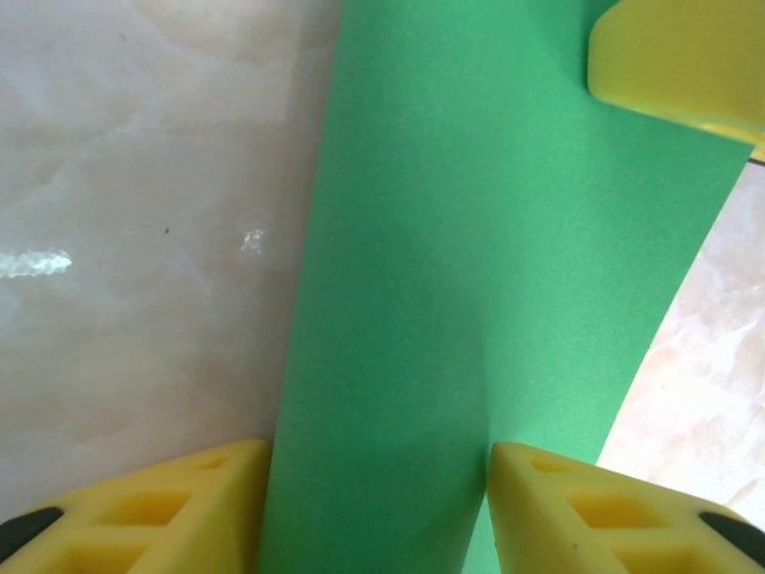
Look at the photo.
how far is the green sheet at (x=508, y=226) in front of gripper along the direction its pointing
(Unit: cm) 1.7
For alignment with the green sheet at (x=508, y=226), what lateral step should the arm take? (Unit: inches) 1.0 right
